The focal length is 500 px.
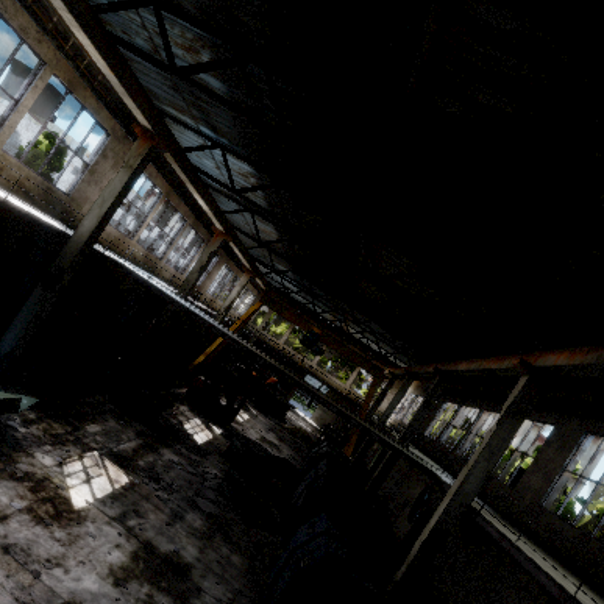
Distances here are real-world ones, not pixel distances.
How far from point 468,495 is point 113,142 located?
16.0 meters

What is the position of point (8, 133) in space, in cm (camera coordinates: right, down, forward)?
(-813, -461, 1336)

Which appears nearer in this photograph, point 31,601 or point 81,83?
point 31,601

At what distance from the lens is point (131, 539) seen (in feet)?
30.7

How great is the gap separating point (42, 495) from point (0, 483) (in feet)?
2.60

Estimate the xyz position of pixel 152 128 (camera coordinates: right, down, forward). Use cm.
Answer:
(-425, -481, 1387)

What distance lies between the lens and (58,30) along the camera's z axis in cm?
1297

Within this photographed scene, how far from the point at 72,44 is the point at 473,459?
15.4 meters

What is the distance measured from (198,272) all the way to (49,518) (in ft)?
54.3

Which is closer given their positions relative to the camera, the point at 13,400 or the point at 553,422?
the point at 13,400

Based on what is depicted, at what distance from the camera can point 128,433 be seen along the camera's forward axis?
14619 mm

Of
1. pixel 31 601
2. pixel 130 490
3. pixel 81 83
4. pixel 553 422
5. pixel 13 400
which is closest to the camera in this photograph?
pixel 31 601

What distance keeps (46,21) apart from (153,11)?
3191 mm

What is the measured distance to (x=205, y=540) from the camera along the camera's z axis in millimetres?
11261

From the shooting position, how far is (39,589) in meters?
6.66

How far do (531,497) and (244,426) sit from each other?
48.9 feet

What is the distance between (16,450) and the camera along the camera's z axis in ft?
31.7

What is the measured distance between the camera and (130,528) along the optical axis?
9681mm

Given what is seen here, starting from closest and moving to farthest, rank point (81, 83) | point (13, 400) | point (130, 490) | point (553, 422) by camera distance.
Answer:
point (13, 400)
point (130, 490)
point (81, 83)
point (553, 422)

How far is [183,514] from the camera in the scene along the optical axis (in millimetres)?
11822

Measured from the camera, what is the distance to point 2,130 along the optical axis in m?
13.1

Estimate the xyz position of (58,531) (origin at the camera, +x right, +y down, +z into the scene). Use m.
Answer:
(-4.18, 3.93, 8.12)
